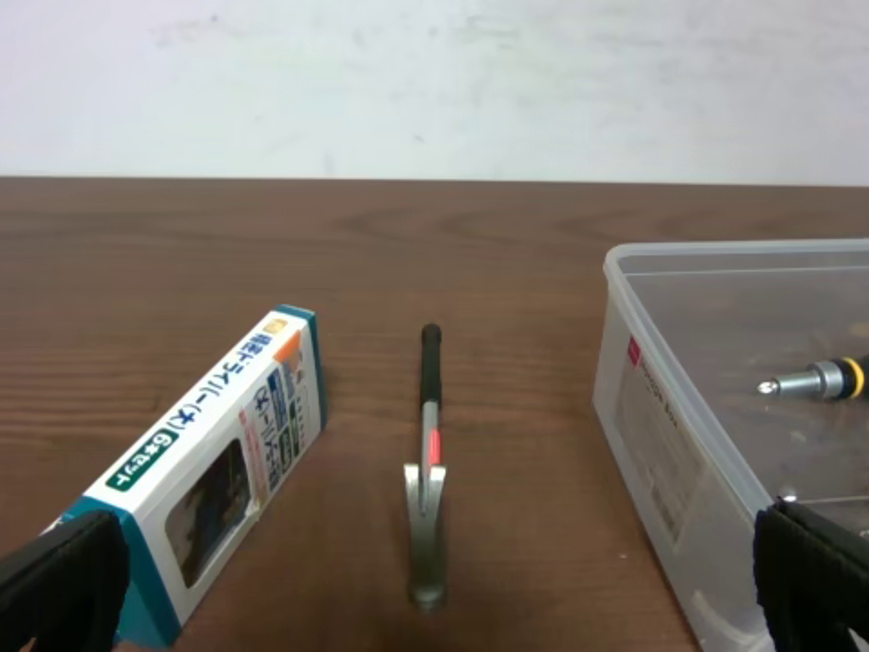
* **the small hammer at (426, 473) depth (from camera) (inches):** 9.3
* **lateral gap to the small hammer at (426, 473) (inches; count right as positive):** -0.5
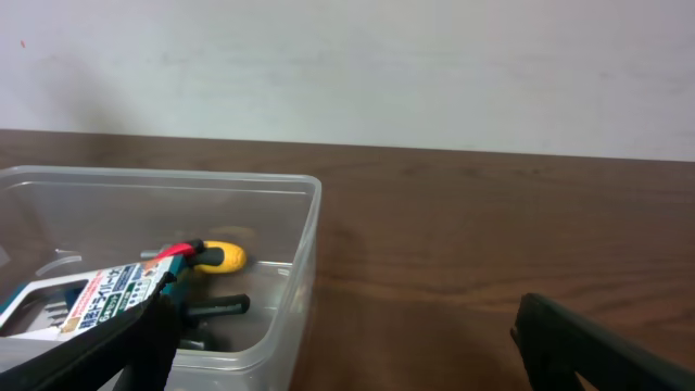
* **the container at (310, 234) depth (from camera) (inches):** 9.9
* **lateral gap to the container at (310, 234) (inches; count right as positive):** -1.0
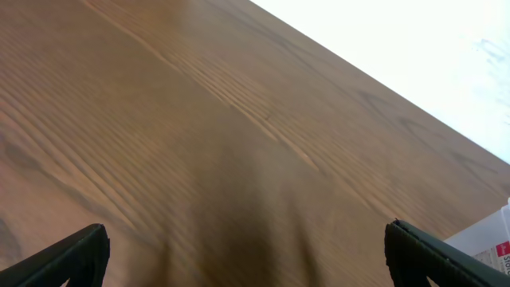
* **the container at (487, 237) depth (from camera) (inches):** 9.5
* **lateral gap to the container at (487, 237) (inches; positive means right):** +8.5
